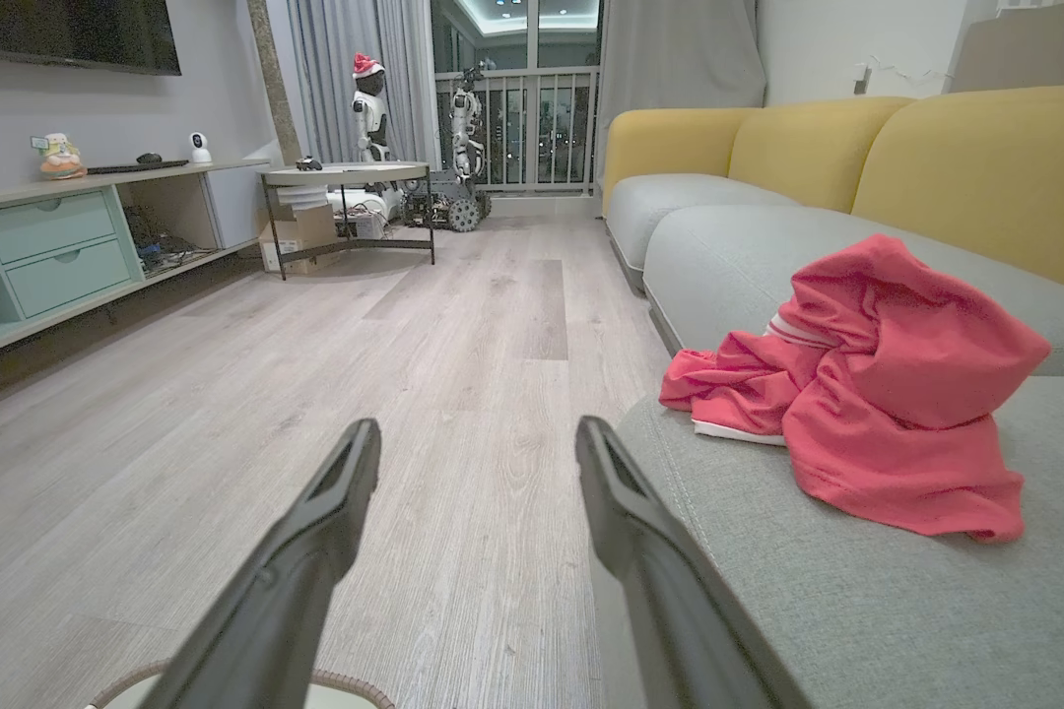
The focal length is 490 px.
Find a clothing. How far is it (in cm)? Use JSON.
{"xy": [880, 372], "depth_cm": 32.2}
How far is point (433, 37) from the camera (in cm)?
364.8
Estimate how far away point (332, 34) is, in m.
3.376
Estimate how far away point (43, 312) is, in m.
1.394
